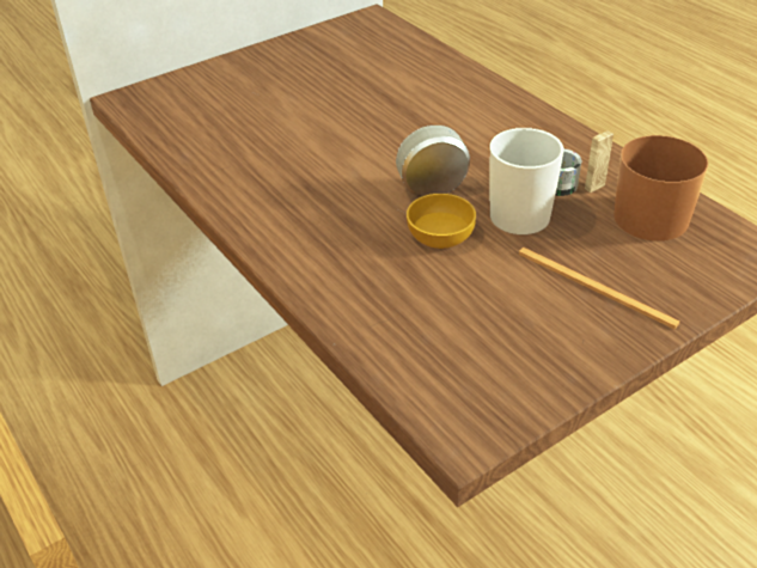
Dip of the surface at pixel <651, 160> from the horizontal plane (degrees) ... 87
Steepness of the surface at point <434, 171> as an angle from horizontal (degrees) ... 90
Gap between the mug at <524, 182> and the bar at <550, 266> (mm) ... 29
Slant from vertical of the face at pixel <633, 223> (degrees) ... 4
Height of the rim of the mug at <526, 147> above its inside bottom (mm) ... 93
